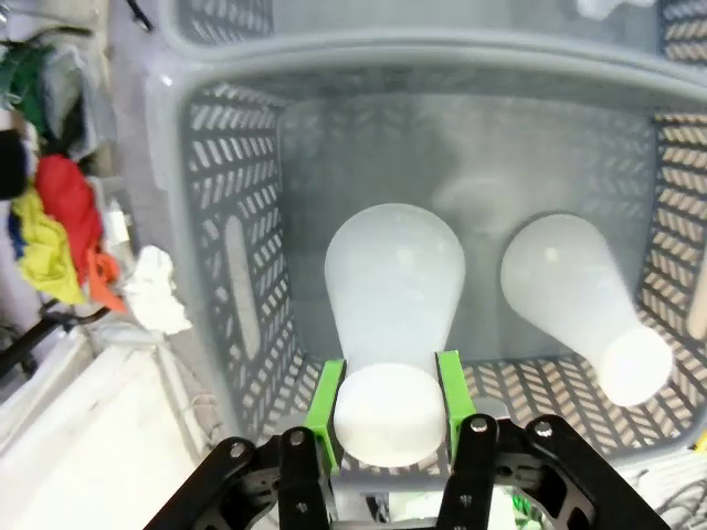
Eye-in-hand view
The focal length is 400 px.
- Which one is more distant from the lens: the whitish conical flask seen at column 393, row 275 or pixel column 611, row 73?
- The whitish conical flask seen at column 393, row 275.
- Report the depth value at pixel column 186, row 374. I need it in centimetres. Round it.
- About 146 centimetres.
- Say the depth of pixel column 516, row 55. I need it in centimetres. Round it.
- About 12 centimetres.
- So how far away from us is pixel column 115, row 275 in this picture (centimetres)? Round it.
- About 112 centimetres.
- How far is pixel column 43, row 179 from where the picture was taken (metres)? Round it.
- About 1.00 metres.
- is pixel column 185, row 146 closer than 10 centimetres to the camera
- No.
